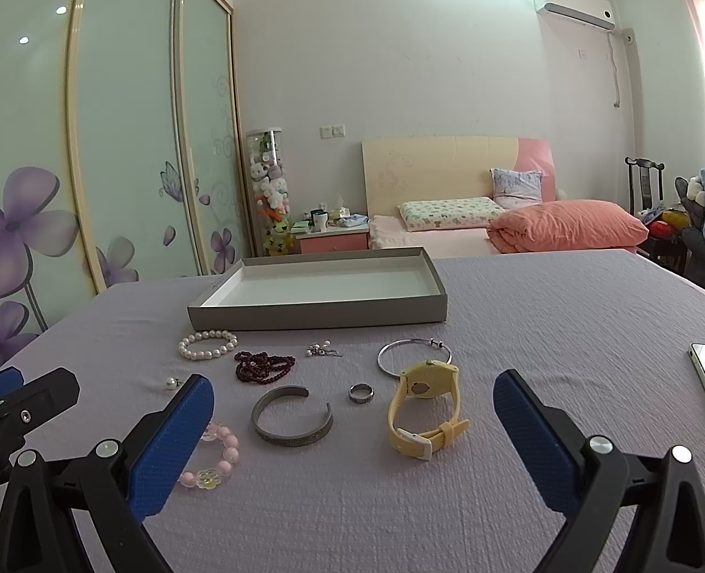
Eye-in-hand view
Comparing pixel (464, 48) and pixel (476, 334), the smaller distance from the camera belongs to pixel (476, 334).
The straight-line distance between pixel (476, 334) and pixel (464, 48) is 252 centimetres.
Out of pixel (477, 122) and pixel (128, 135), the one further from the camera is pixel (477, 122).
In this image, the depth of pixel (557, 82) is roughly 199 centimetres.
